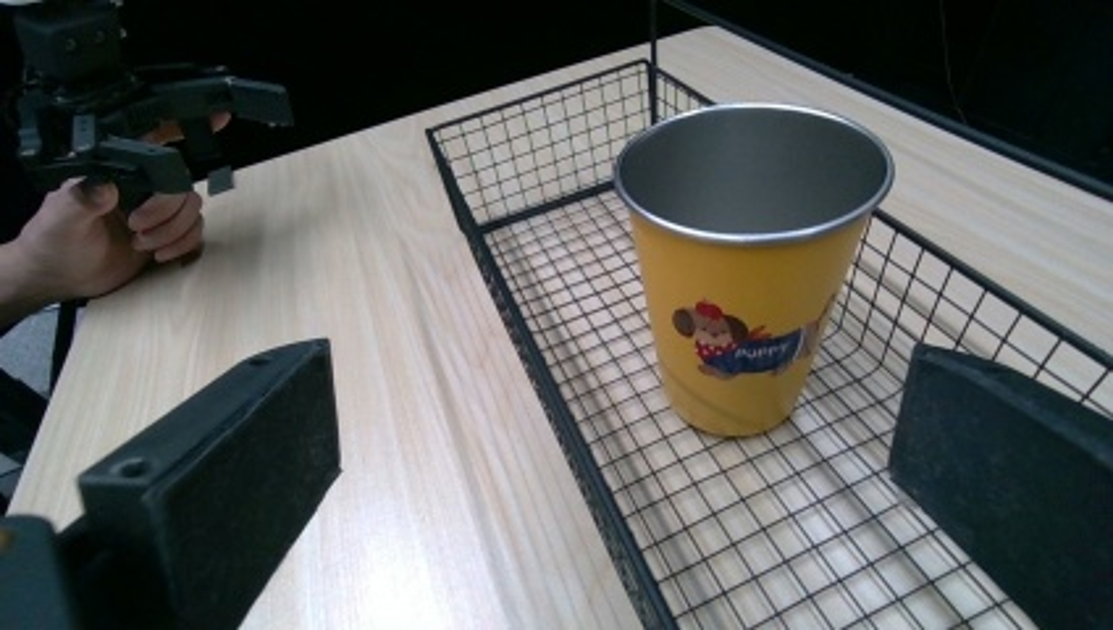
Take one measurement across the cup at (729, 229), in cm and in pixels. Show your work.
Real span ≈ 11.4 cm
Edges: (663, 382), (783, 105)
Span in the image = √((783 − 663)² + (382 − 105)²) = 302 px
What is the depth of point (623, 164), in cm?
19.7
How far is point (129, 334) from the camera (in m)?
0.361
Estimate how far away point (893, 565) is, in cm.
19.5
